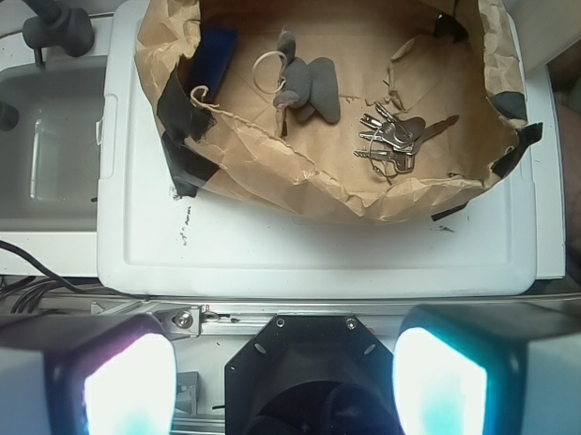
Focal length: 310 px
**Find a white plastic lid. Give the pixel, then the depth in centimetres. Don't guess: give "skip" if it isn't shown.**
(313, 248), 28.3cm

